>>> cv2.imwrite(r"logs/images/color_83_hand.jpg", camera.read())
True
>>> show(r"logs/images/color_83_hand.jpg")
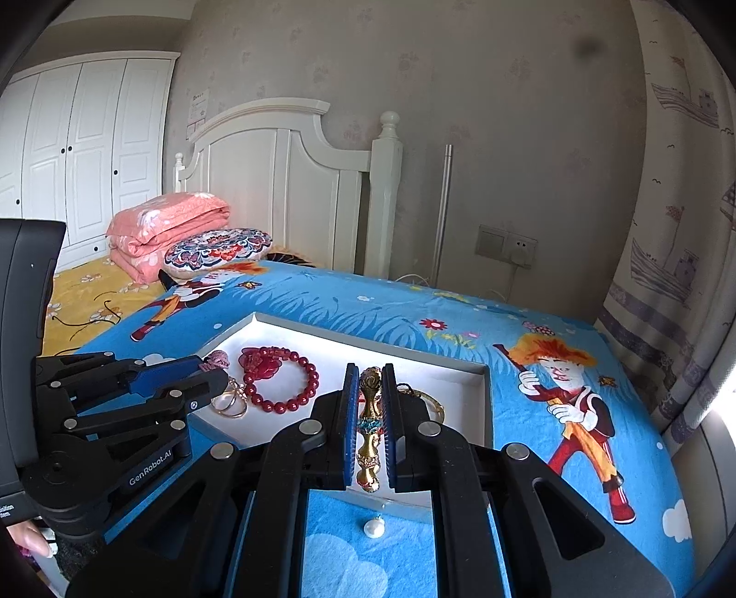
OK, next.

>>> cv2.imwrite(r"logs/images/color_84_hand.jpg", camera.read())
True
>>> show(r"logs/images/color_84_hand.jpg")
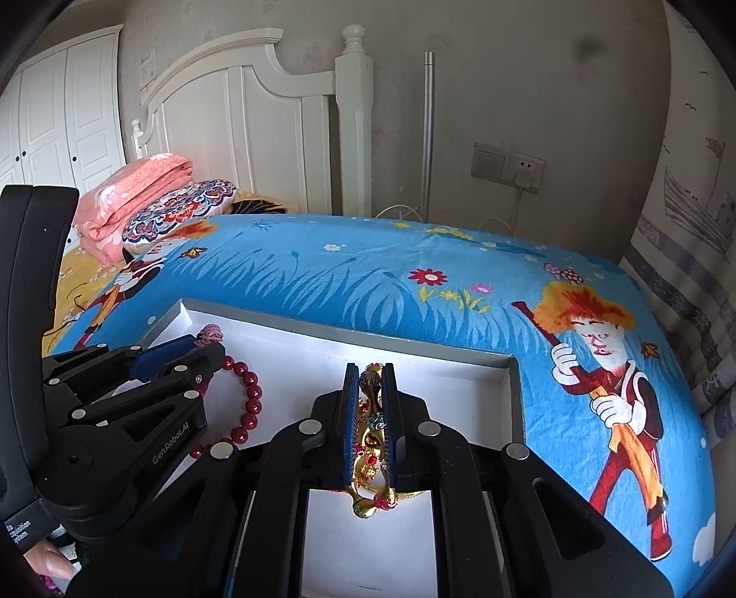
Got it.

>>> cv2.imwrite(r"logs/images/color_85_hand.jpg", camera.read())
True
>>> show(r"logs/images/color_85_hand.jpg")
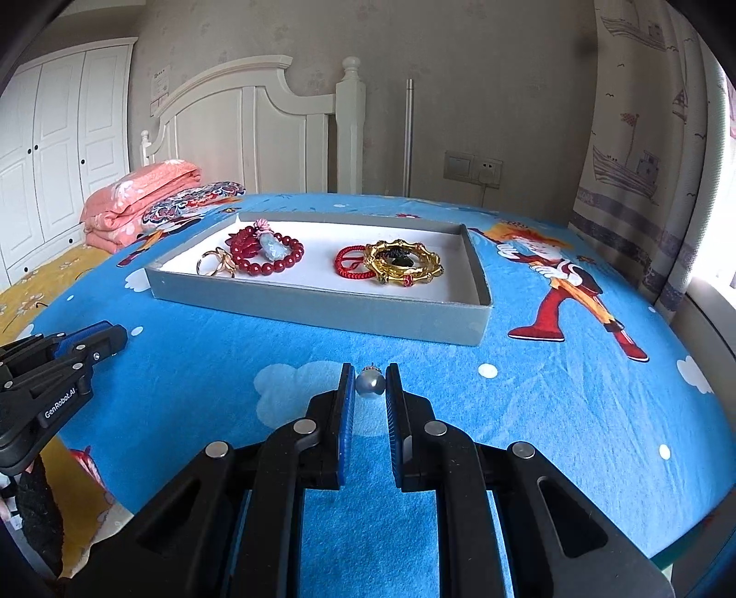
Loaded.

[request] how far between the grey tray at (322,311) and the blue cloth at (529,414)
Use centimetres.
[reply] 14.2
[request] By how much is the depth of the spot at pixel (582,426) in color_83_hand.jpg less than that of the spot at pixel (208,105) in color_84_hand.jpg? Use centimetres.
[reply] 50.5
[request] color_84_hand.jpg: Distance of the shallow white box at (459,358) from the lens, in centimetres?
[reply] 18.6
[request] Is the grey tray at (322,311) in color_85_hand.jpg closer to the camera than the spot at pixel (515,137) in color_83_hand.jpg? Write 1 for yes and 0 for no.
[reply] 1
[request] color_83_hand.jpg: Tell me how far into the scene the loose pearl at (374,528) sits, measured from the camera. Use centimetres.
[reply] 14.3
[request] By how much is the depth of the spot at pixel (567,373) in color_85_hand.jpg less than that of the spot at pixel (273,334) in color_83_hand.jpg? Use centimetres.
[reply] 18.4
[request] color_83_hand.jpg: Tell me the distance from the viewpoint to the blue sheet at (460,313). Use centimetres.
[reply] 45.8
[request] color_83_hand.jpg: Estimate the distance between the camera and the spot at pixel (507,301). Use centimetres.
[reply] 77.8
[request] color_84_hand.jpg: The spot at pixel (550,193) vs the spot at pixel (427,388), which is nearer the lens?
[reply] spot at pixel (427,388)
